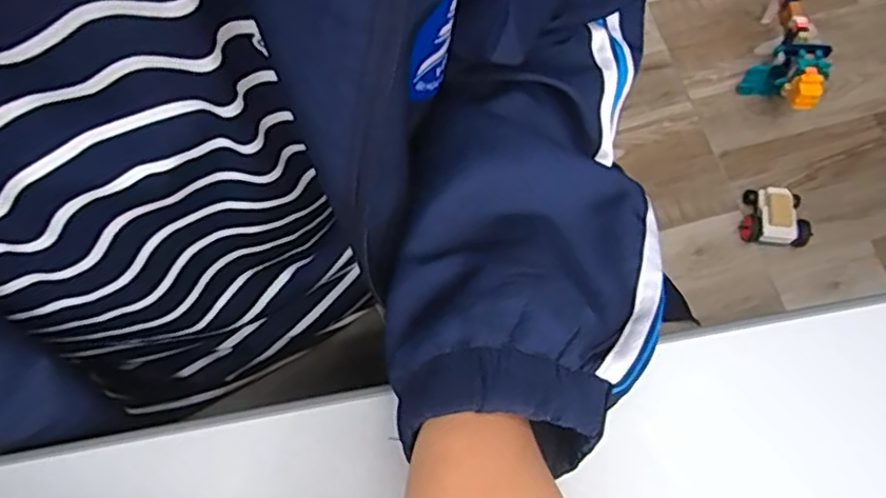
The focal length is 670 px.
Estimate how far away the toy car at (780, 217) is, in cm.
98.3
